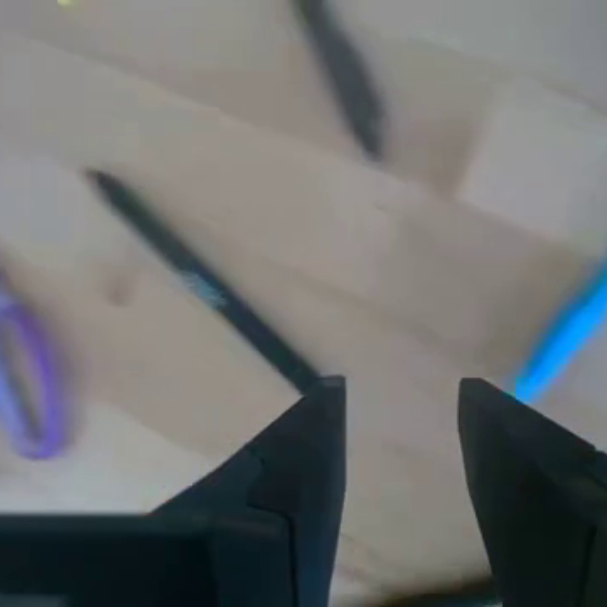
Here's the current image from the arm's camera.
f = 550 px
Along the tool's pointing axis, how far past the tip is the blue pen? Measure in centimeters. Approx. 8.2cm.
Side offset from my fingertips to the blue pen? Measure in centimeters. 7.0cm right.
